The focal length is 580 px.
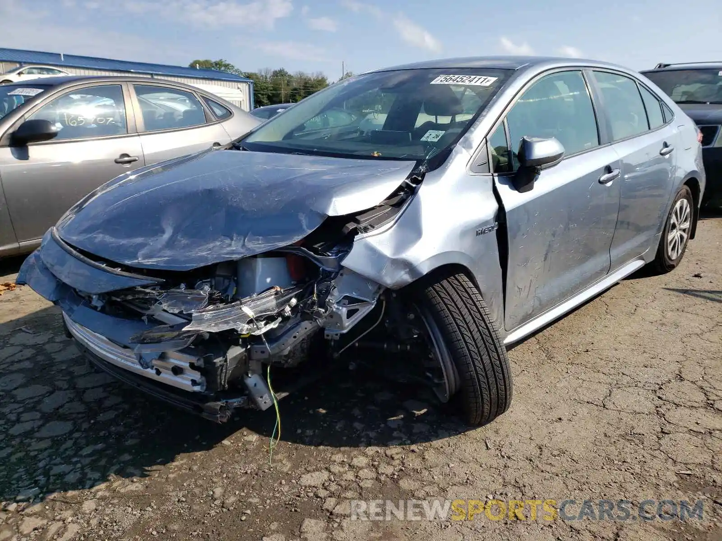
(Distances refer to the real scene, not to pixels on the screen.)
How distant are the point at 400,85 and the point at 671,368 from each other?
2.29 meters

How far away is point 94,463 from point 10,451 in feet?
1.39

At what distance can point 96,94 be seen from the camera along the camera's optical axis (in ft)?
17.0

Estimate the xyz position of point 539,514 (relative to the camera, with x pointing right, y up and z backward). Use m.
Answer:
(0.68, -0.93, -2.22)

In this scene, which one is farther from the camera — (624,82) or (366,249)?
(624,82)

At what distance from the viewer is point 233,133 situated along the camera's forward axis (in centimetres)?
602

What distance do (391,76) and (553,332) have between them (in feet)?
6.49

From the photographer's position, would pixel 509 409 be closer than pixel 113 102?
Yes

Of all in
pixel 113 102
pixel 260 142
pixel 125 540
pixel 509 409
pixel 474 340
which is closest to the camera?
pixel 125 540

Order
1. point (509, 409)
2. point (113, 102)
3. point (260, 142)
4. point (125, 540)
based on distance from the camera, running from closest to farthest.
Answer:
point (125, 540) < point (509, 409) < point (260, 142) < point (113, 102)

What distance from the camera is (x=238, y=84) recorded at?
3547cm

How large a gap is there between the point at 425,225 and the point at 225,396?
1.06 m

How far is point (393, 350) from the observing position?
2.59m

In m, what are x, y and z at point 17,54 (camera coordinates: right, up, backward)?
(-17.10, 10.77, -28.97)

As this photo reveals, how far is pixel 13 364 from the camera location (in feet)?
11.2

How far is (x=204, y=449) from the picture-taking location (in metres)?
2.62

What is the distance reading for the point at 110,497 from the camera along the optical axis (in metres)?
2.32

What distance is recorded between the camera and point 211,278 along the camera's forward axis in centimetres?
231

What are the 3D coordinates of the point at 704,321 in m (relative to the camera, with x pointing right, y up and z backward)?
(2.36, -0.35, -4.00)

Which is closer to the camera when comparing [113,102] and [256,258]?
[256,258]

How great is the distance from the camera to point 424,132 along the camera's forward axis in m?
3.01

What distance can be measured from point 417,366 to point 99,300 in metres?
1.41

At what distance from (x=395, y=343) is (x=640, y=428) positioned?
4.14 ft
